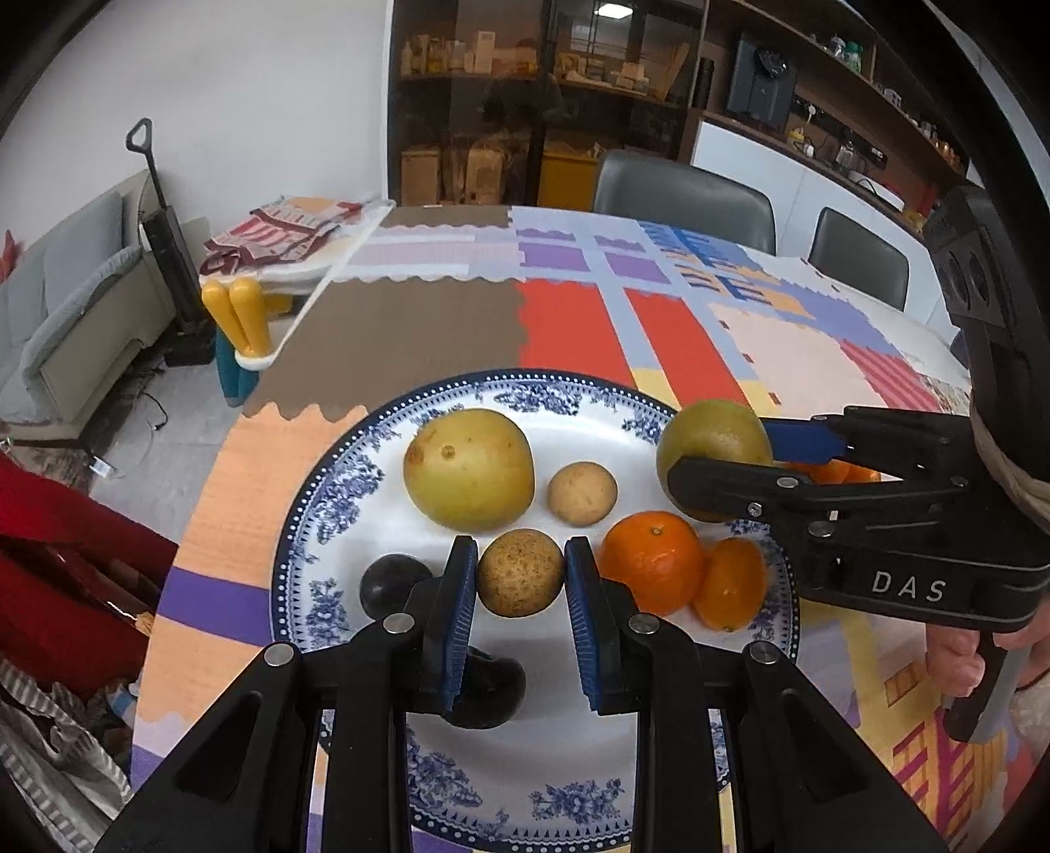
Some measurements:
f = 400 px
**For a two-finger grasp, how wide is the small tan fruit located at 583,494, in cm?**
2.8 cm

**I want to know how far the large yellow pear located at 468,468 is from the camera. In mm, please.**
133 mm

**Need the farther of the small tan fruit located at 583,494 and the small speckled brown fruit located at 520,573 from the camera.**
The small tan fruit

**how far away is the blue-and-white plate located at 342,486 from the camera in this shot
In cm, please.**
15.9 cm

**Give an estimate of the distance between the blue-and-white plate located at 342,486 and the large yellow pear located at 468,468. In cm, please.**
6.5 cm

